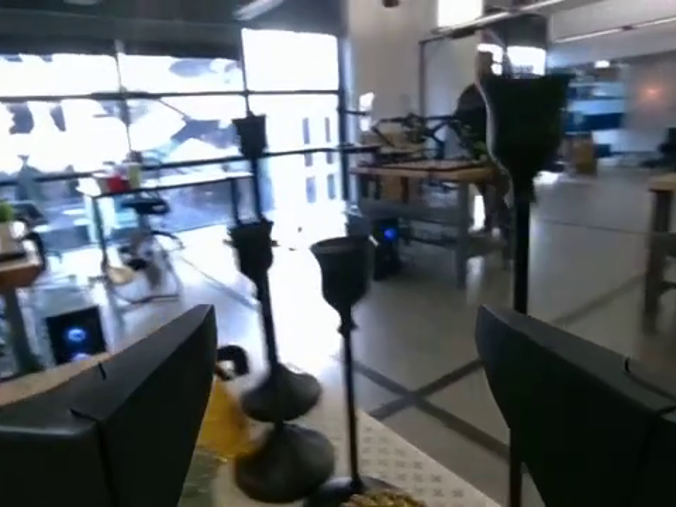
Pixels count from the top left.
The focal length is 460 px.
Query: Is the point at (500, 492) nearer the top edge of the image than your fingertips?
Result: no
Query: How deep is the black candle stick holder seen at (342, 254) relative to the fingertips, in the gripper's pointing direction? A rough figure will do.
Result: 16 centimetres
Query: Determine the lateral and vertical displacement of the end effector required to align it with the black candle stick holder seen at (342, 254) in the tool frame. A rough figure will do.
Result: right by 1 centimetre, down by 4 centimetres
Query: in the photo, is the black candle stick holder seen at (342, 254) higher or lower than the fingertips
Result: higher
